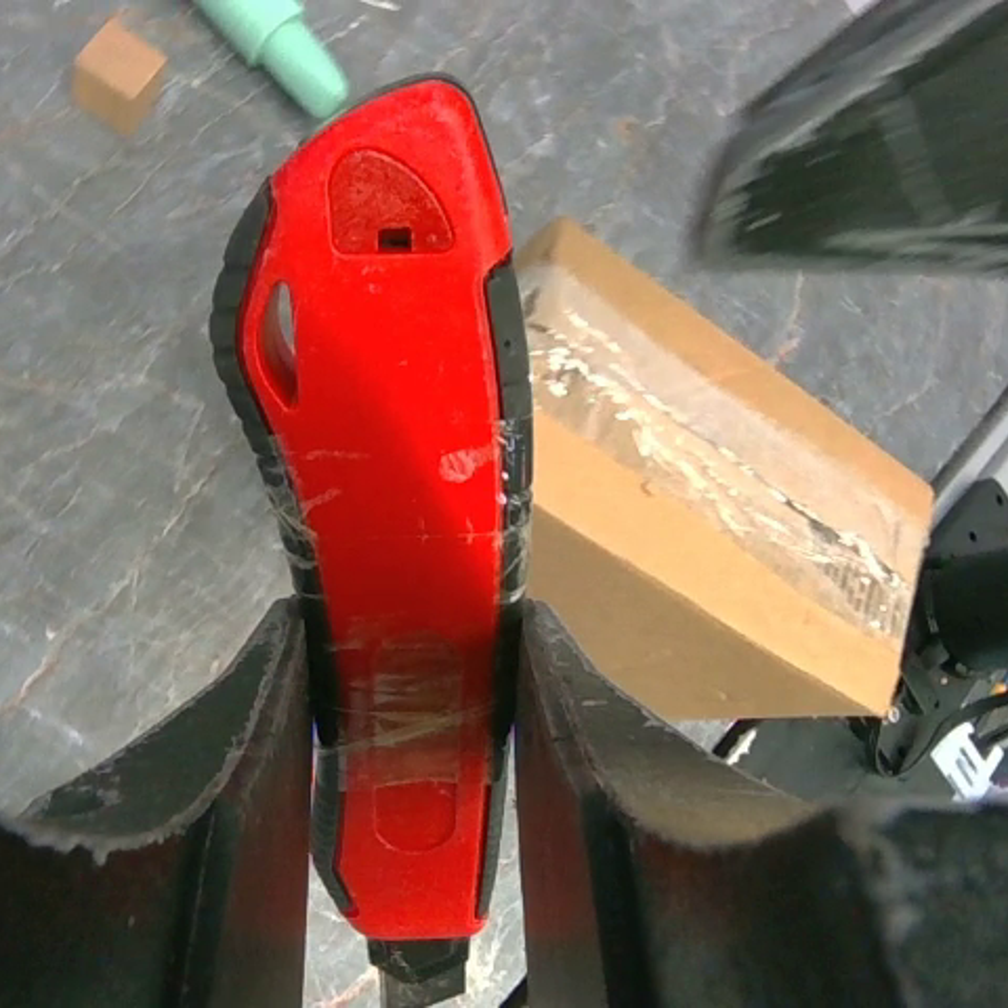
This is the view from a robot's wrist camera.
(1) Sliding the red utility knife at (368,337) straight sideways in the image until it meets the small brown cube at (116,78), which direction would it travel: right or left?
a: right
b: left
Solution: b
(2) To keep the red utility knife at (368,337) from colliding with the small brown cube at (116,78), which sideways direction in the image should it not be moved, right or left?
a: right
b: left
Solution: b
